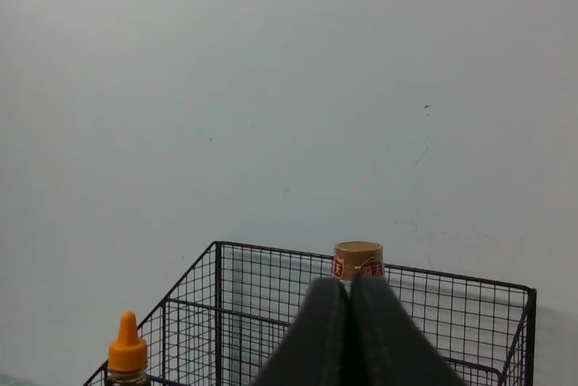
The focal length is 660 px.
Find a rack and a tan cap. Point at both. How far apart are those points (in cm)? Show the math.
Rack: pixel (466, 310), depth ≈ 63.6 cm
Tan cap: pixel (357, 257), depth ≈ 43.3 cm
Gap in the image plane ≈ 14.0 cm
Depth gap = 63.6 − 43.3 = 20.3 cm
Straight-line distance = √(gap in the image plane² + depth gap²) = √(14.0² + 20.3²) = 24.7 cm
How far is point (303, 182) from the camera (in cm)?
70.2
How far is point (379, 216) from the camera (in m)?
0.666
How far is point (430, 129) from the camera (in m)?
0.629
